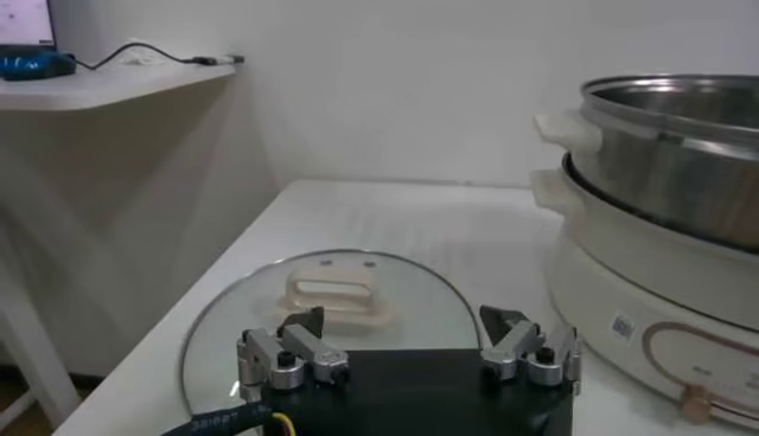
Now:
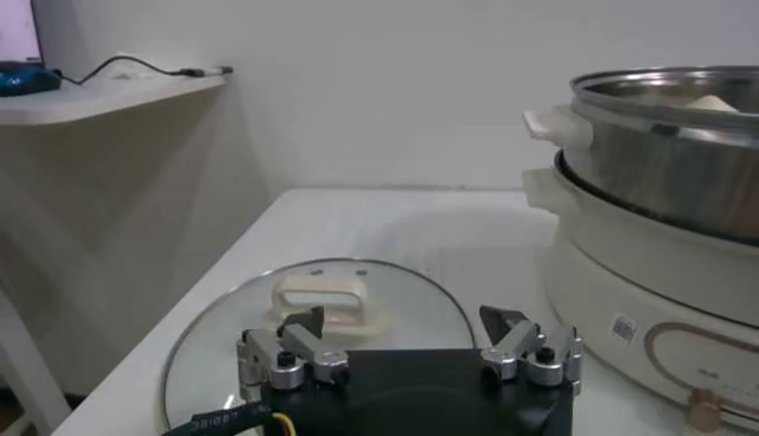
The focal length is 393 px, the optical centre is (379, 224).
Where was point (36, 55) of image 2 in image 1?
[48, 37]
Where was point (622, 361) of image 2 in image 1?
[619, 357]
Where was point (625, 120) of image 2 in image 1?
[634, 128]
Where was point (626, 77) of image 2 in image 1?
[635, 82]
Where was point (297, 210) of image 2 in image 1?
[304, 201]
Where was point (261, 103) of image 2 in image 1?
[271, 94]
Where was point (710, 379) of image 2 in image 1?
[703, 376]
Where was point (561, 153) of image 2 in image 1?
[568, 156]
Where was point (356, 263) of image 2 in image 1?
[364, 255]
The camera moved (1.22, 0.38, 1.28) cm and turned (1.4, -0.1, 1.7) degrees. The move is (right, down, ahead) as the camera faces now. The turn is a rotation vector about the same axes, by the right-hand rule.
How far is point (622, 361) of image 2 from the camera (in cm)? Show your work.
Same point in image 1: (619, 357)
Lens distortion: small
Without the rotation = (619, 357) rotated by (-1.4, 0.1, -1.7) degrees = (626, 361)
Disparity in x = 626 − 622 = 4 px, too small to triangulate
Estimated depth ≈ 31.4 cm
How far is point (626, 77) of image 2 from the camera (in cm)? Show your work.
Same point in image 1: (635, 82)
Lens distortion: small
Without the rotation = (635, 82) rotated by (-1.4, 0.1, -1.7) degrees = (630, 85)
Disparity in y = 85 − 77 = 8 px, too small to triangulate
Estimated depth ≈ 41.0 cm
